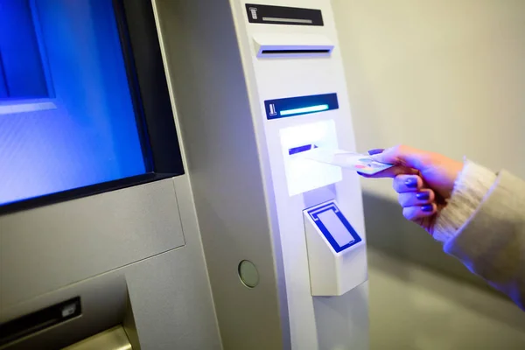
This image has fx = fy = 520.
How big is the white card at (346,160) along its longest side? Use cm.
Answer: 7.8 cm.
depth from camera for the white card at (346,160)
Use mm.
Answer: 449 mm.
